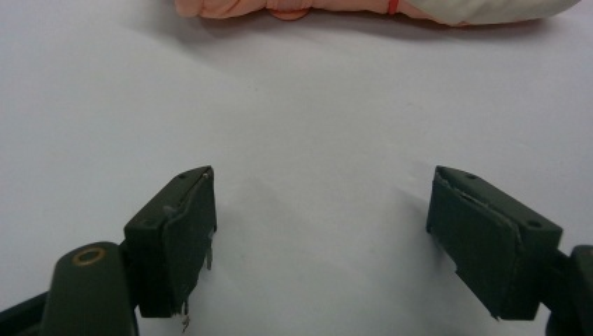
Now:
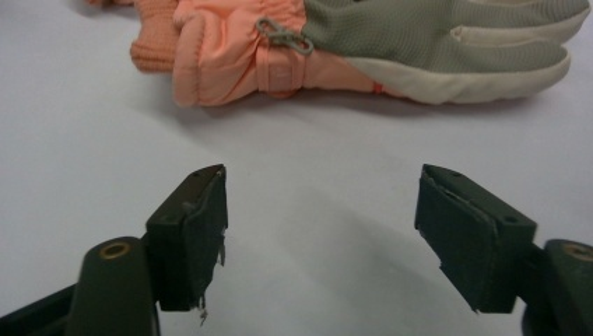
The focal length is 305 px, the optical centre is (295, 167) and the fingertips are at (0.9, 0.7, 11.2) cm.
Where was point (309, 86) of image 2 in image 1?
[320, 4]
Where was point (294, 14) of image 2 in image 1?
out of view
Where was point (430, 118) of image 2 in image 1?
[445, 42]
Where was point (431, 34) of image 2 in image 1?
out of view
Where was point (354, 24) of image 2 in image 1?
out of view
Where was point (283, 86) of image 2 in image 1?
[292, 3]
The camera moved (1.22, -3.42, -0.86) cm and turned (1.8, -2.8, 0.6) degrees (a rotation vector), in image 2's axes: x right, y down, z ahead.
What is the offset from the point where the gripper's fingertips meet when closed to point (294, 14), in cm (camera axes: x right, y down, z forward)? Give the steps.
Match in image 1: out of view, so can't triangulate
Estimated depth: about 13.4 cm
Right of the camera = (x - centre x) * depth / focal length = (294 - 295) * 13.4 / 305 = 0.0 cm
Down from the camera = (y - centre y) * depth / focal length = (14 - 167) * 13.4 / 305 = -6.7 cm
Offset = (right, down, depth) - fingertips = (0.0, -6.7, 13.4) - (0.9, 0.7, 11.2) = (-0.9, -7.4, 2.2) cm
Between the fingers? no
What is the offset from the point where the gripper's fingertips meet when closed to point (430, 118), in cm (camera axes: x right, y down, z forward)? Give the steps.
Match in image 1: (445, 42)
Lens distortion: small
Without the rotation = (445, 42) rotated by (-1.8, 2.8, -0.6) degrees = (461, 48)
Shift in y = 48 - 118 = -70 px
Pixels from centre = 48 - 167 = -119 px
Depth = (focal length * move down - pixels from centre * move ahead) / shift = (305 * (-3.42) - (-119) * (-0.86)) / (-70) = (-1043.1 - 102.34) / (-70) = -1145.44 / (-70) = 16.4 cm
Right of the camera = (x - centre x) * depth / focal length = (430 - 295) * 16.4 / 305 = 7.3 cm
Down from the camera = (y - centre y) * depth / focal length = (118 - 167) * 16.4 / 305 = -2.6 cm
Offset = (right, down, depth) - fingertips = (7.3, -2.6, 16.4) - (0.9, 0.7, 11.2) = (6.4, -3.3, 5.2) cm
Between the fingers? no
